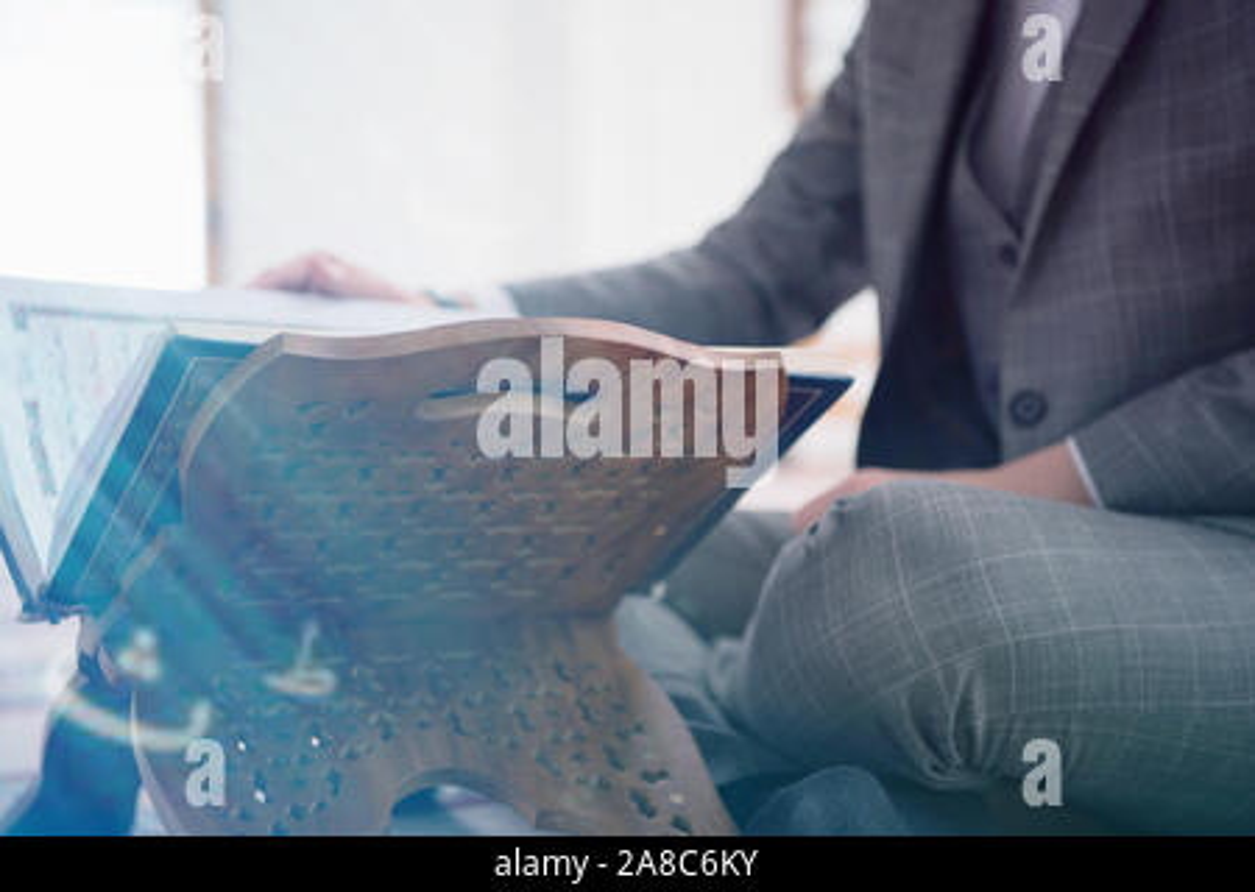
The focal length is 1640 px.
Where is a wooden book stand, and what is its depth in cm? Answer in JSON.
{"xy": [411, 595], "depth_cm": 68.0}
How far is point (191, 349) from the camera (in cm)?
55.8
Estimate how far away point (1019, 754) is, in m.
0.675
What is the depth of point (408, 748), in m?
0.664
